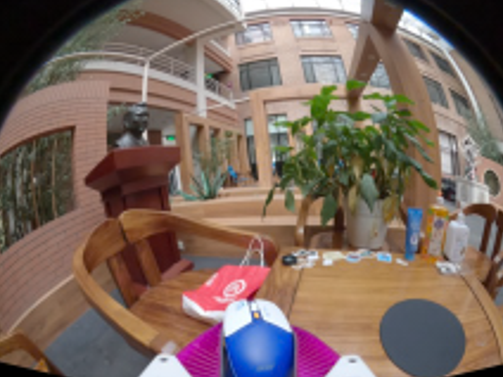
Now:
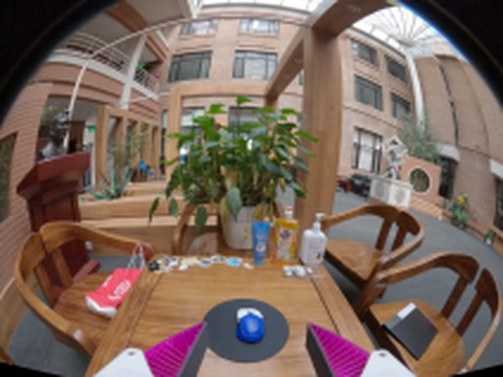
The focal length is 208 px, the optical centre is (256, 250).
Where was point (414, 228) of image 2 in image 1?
out of view
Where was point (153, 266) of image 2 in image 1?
[288, 260]
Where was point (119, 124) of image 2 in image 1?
[201, 131]
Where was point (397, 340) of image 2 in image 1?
out of view
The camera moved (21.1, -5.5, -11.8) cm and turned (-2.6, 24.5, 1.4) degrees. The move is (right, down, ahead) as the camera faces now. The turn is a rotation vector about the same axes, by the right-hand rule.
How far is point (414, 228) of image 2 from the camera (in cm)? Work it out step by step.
In image 1: out of view, so can't triangulate
Depth ~ 112.2 cm
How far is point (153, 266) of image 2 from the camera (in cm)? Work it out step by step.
In image 1: (288, 260)
Lens distortion: too large to triangulate
Depth ~ 67.2 cm
